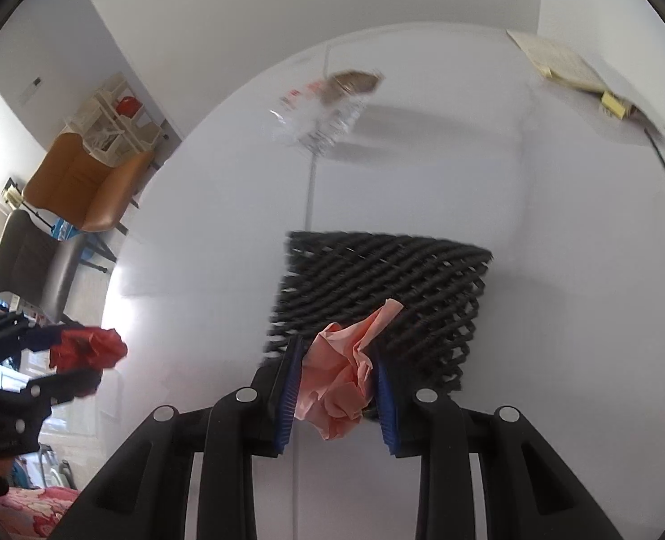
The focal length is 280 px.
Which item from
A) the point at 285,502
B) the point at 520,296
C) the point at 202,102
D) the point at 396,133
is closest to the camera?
the point at 285,502

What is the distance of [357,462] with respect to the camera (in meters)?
0.139

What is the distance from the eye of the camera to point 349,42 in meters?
0.400

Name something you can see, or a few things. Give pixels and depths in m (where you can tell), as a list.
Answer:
- black mesh basket (381,293)
- crumpled pink paper (340,383): 0.101 m

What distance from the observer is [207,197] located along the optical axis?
265 mm

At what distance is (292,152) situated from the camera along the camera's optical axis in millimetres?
264

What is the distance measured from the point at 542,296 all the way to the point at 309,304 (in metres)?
0.164

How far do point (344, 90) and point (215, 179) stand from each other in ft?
0.544

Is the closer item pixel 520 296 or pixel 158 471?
pixel 158 471

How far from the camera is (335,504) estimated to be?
127mm

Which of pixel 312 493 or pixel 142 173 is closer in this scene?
pixel 312 493

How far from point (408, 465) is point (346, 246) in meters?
0.143

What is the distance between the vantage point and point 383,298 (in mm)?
150

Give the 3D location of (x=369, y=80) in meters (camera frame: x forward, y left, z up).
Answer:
(0.203, -0.033, 0.169)

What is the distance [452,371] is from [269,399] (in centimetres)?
9.9

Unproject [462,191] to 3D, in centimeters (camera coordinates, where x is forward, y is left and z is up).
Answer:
(20.4, -10.7, 6.5)

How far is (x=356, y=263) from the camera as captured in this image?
0.165 meters

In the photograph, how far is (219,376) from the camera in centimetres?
18.0
